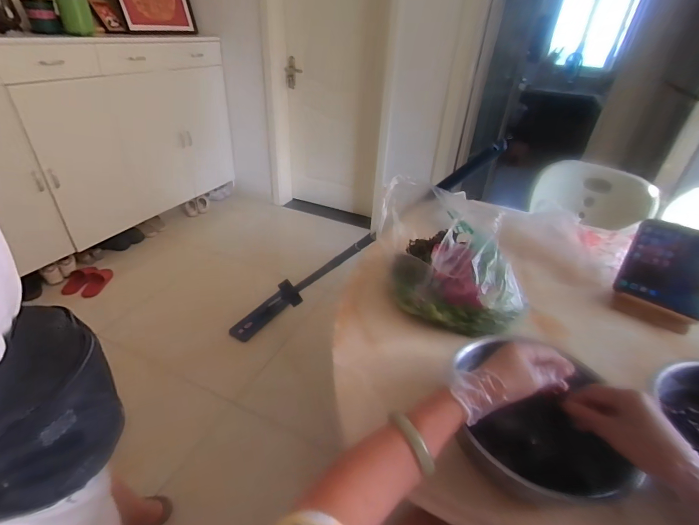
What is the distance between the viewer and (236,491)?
112.9cm

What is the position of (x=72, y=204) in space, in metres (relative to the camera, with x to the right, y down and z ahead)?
(-1.475, -0.310, 1.887)

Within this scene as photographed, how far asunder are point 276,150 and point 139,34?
1.035 metres

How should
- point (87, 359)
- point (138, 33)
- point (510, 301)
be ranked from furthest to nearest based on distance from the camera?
point (138, 33)
point (510, 301)
point (87, 359)

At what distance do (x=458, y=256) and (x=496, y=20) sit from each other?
82.52 inches

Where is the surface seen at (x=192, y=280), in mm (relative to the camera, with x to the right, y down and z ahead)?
(-931, 106, 2103)

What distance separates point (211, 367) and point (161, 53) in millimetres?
1837

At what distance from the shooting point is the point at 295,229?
7.423 ft

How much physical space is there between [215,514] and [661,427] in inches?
47.45

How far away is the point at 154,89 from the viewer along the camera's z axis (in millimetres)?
2124

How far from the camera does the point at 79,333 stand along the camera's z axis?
381 millimetres

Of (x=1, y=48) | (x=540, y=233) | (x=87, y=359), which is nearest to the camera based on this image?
(x=87, y=359)

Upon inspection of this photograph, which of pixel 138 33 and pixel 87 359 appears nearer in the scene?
pixel 87 359

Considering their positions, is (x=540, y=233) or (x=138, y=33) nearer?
(x=540, y=233)

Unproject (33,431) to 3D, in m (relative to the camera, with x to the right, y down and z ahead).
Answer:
(-0.270, 0.144, 0.302)

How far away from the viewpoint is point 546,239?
0.934 meters

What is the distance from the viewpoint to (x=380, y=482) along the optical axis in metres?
0.333

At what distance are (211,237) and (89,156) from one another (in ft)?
2.596

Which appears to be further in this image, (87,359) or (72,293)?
(72,293)

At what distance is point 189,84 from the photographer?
2.342 meters

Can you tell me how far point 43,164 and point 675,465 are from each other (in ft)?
7.691

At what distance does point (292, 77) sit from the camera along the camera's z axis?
8.482 feet

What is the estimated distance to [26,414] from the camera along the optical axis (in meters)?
0.299
